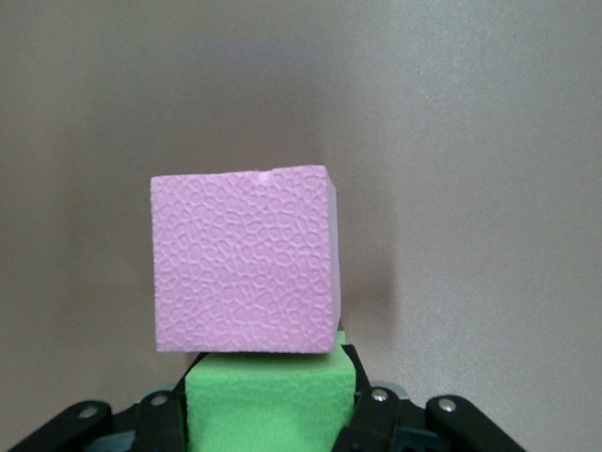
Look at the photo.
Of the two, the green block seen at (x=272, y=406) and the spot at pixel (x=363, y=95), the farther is the spot at pixel (x=363, y=95).
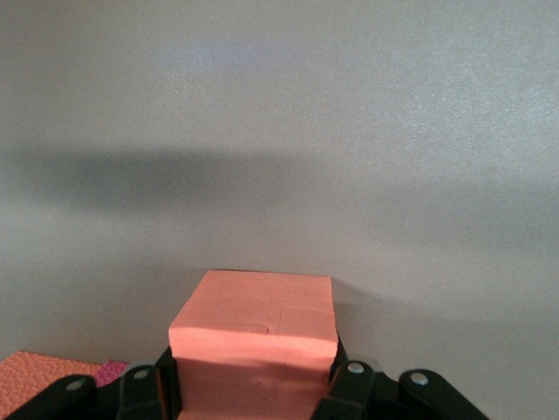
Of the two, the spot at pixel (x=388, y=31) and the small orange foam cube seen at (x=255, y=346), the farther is the spot at pixel (x=388, y=31).
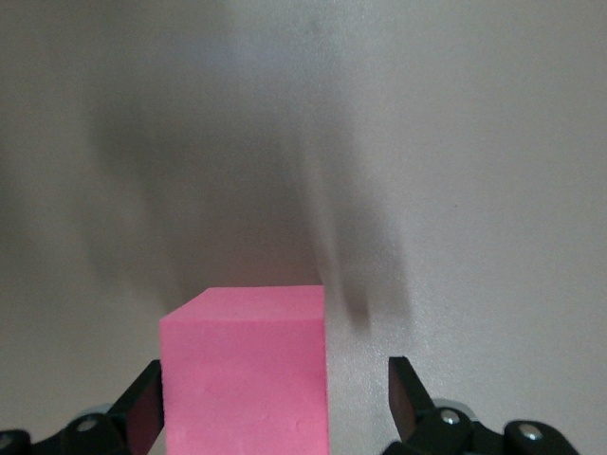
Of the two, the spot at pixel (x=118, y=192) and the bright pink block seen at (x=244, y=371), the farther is the spot at pixel (x=118, y=192).
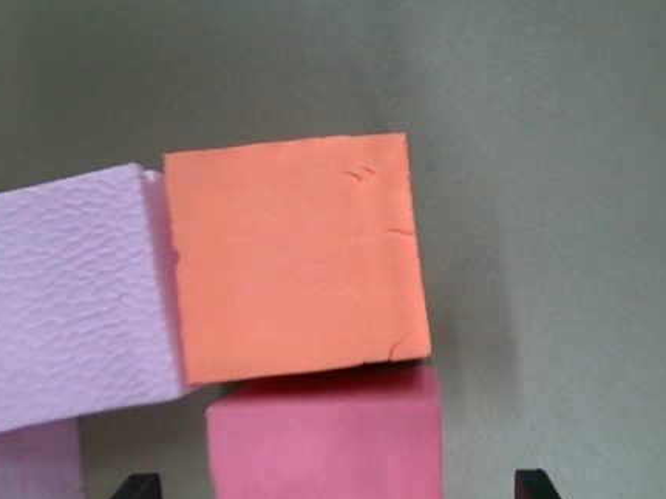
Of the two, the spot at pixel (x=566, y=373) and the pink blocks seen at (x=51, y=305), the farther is the spot at pixel (x=566, y=373).
